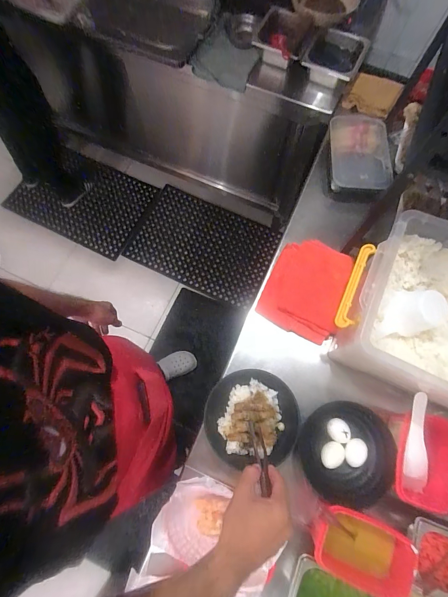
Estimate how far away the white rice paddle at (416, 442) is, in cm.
57.3
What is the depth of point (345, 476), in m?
0.559
